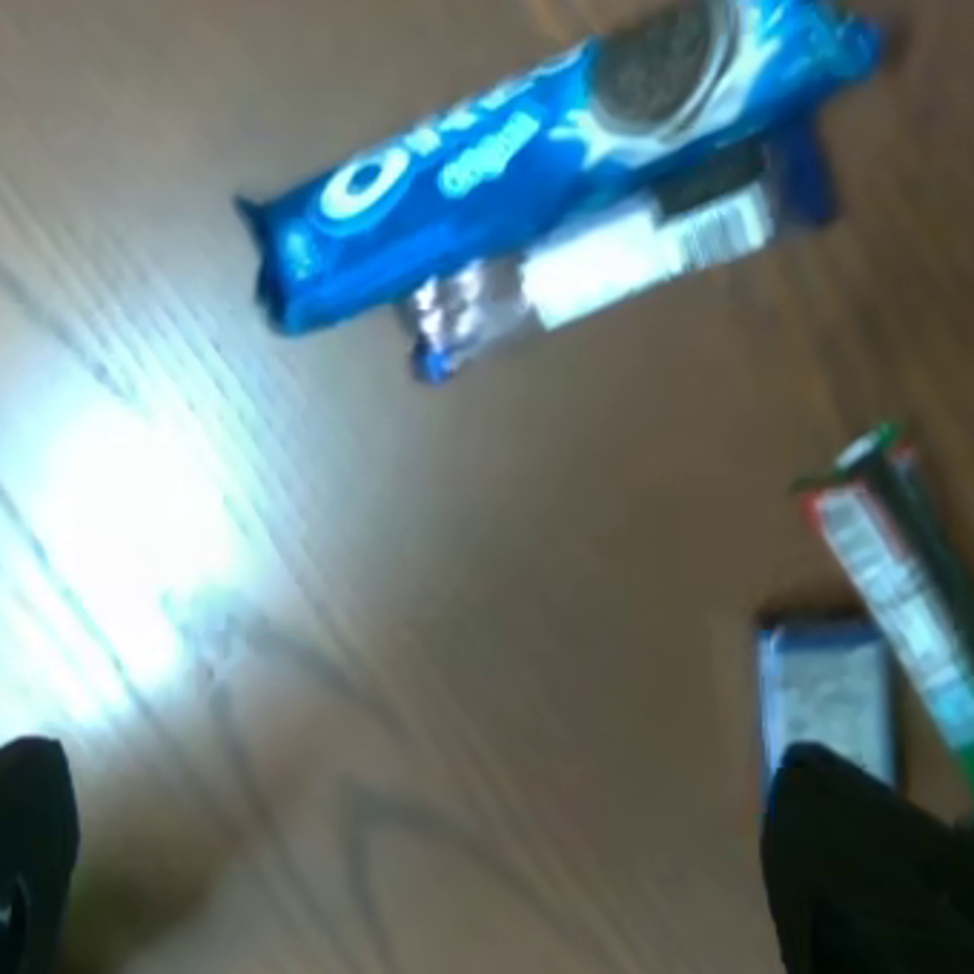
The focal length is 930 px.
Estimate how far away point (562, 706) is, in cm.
33.6
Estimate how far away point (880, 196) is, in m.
0.292
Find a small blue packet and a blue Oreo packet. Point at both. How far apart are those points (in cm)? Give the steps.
Small blue packet: pixel (826, 694), depth ≈ 30.1 cm
Blue Oreo packet: pixel (562, 130), depth ≈ 26.0 cm
Difference in the image plane ≈ 19.2 cm
Depth difference = 30.1 - 26.0 = 4.1 cm
Distance = √(difference in the image plane² + depth difference²) = √(19.2² + 4.1²) = 19.6 cm
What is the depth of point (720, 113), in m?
0.255
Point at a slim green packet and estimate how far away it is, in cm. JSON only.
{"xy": [935, 631], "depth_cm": 29.5}
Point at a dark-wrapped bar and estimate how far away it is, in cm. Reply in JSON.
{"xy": [617, 267], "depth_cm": 28.2}
